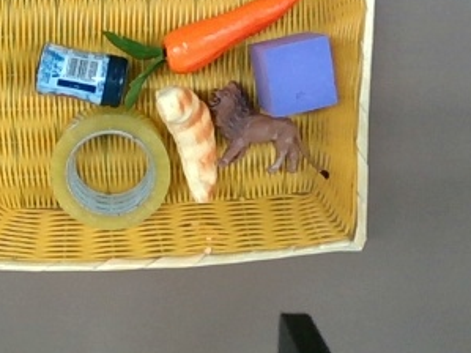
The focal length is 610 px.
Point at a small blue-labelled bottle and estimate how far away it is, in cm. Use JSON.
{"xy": [95, 78], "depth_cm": 54.2}
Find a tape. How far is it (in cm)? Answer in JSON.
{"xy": [98, 208], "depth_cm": 57.7}
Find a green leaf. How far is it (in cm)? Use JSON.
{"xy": [139, 51], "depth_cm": 56.3}
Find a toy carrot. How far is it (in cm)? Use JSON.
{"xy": [192, 46], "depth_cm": 54.8}
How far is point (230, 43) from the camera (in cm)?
55.6
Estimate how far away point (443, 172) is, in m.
0.618
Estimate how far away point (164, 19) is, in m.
0.575
